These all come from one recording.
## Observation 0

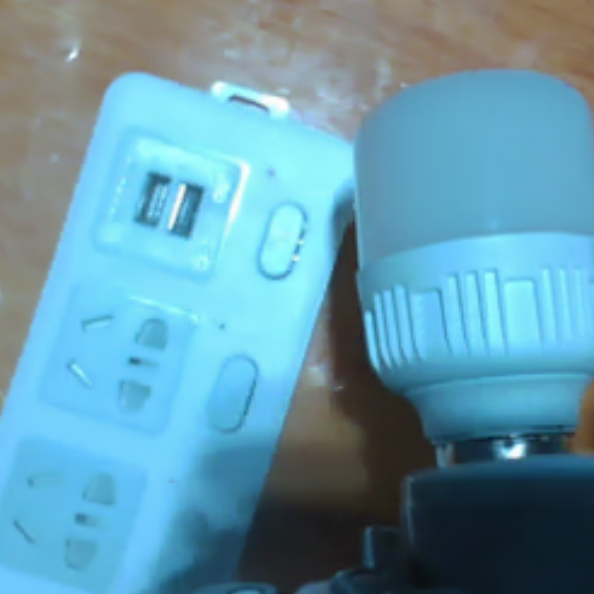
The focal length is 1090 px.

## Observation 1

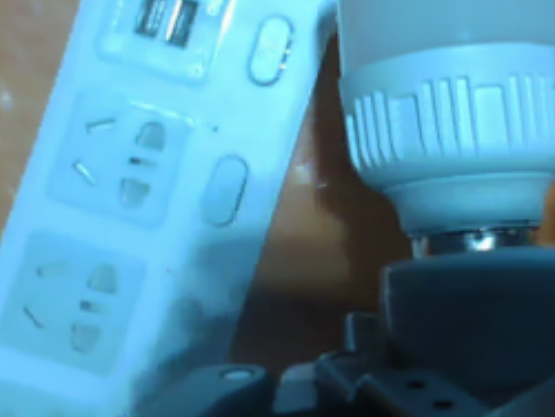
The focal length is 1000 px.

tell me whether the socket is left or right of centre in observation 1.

left

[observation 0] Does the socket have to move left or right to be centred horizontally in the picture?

right

